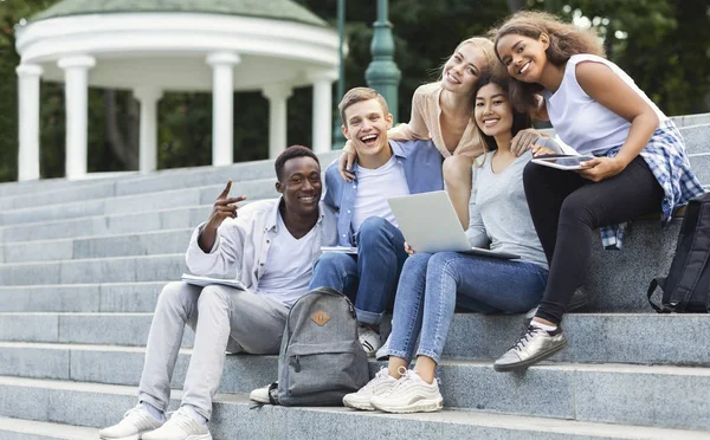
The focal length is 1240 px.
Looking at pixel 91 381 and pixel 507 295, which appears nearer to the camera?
pixel 507 295

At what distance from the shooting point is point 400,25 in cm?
2398

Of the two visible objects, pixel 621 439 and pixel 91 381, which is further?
pixel 91 381

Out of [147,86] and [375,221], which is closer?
[375,221]

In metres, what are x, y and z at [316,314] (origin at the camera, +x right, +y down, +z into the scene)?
(-0.17, 0.41, 5.39)

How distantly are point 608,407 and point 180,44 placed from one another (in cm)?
1370

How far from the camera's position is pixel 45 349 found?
7543 millimetres

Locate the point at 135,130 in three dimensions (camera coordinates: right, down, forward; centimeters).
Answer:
(-512, -209, 2888)

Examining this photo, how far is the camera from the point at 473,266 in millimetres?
5156

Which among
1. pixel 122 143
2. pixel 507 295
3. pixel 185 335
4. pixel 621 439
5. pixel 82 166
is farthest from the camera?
pixel 122 143

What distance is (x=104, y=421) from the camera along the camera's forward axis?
6422 mm

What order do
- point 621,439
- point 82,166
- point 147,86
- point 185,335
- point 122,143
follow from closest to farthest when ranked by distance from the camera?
point 621,439, point 185,335, point 82,166, point 147,86, point 122,143

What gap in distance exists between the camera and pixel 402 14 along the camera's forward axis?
2280 centimetres

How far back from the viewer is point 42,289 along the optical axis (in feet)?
29.3

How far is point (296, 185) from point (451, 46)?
19.6 m

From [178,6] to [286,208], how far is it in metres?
12.1

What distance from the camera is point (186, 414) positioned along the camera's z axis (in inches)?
215

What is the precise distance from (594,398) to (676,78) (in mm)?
19959

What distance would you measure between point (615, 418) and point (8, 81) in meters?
24.5

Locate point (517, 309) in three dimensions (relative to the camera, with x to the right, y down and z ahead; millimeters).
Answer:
(697, 383, 5297)

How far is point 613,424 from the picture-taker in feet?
15.2

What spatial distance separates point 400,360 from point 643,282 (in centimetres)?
115

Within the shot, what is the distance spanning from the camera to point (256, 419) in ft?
18.2
